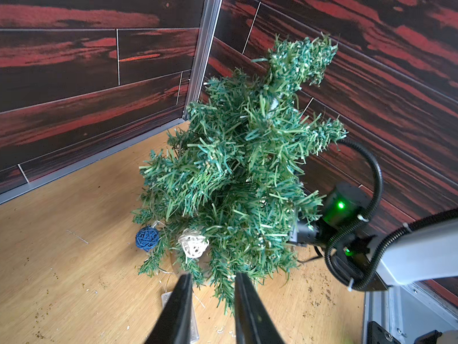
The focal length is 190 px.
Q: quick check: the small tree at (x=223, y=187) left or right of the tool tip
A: right
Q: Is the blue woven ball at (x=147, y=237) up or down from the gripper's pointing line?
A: down
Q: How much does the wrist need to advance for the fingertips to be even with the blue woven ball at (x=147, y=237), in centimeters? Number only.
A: 12.9
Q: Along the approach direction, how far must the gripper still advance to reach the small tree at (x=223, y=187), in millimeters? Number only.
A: 109
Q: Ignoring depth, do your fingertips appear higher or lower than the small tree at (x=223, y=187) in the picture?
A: lower
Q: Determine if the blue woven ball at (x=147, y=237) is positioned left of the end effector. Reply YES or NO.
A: YES
